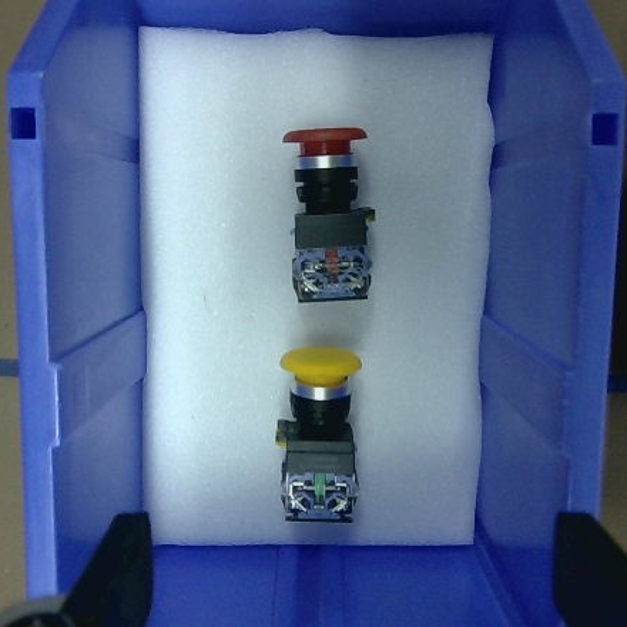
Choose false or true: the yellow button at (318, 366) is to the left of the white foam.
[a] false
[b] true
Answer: [a]
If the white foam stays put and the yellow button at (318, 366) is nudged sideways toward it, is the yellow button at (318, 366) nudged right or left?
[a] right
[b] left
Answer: [b]
